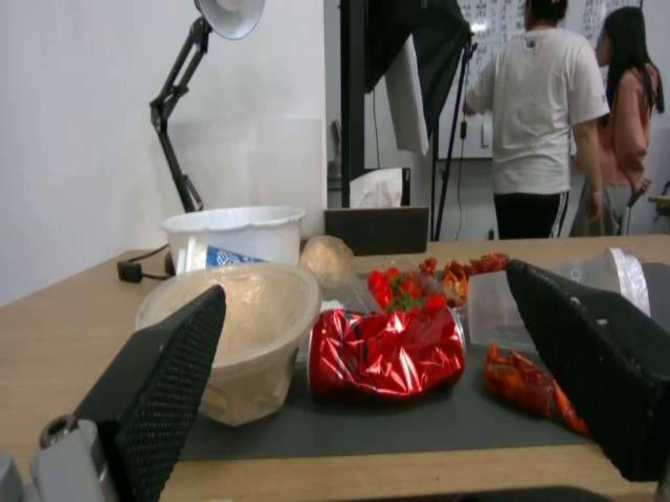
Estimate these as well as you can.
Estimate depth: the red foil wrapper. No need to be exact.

About 296 mm

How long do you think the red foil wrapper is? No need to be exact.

About 128 mm

